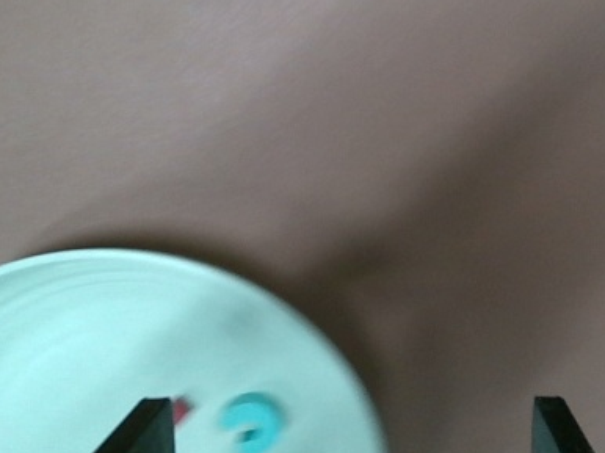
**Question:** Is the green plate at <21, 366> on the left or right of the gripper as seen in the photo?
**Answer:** left

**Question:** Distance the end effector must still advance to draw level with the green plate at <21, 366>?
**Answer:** ~6.8 centimeters

